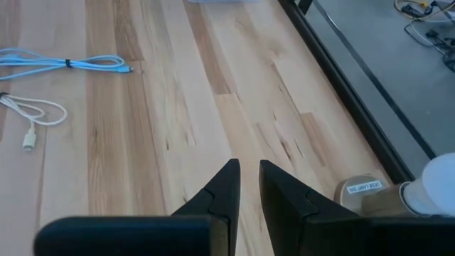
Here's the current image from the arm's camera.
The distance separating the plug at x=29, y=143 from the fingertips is 286 mm.
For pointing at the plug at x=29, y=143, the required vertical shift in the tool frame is down.
